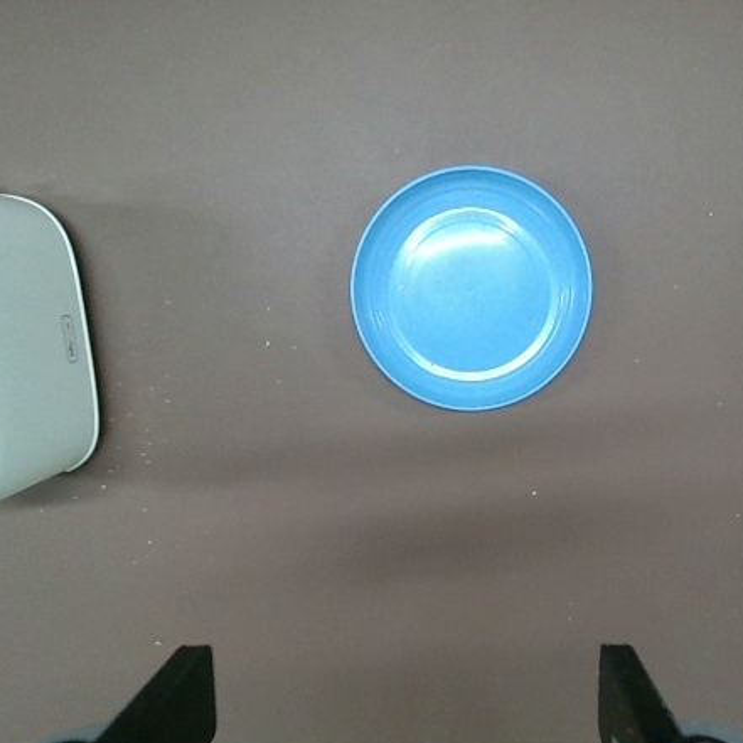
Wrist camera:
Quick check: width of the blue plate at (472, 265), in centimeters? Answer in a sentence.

The width across the blue plate at (472, 265) works out to 19.8 centimeters.

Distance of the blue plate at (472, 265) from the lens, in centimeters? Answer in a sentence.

The camera is separated from the blue plate at (472, 265) by 55.1 centimeters.

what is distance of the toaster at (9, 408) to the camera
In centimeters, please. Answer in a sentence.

Looking through the camera, the toaster at (9, 408) is about 44.2 centimeters away.

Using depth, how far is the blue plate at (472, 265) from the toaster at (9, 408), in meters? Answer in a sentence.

In the real scene, the blue plate at (472, 265) and the toaster at (9, 408) are separated by 0.359 meters, point to point.

